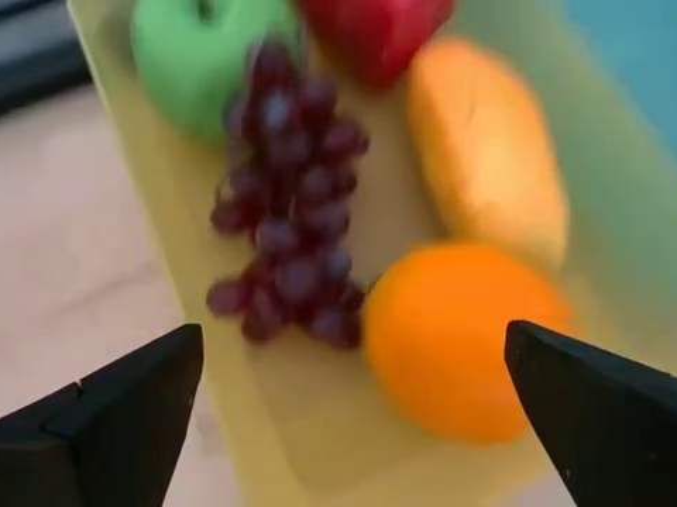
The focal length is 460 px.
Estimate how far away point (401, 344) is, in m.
0.147
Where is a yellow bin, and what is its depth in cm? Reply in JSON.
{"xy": [662, 276], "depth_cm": 22.0}
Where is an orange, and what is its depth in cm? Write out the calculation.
Location: (452, 293)
Endpoints: (418, 424), (498, 249)
Size in pixels = sqrt((498 - 418)**2 + (424 - 249)**2) = 192 px
Real size ~ 6.7 cm
Distance = focal length * real size / size in pixels = 460 * 6.7 / 192 = 16.1 cm
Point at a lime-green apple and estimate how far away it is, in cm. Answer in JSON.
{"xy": [193, 35], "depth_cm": 17.6}
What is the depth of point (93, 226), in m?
0.228
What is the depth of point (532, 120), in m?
0.184
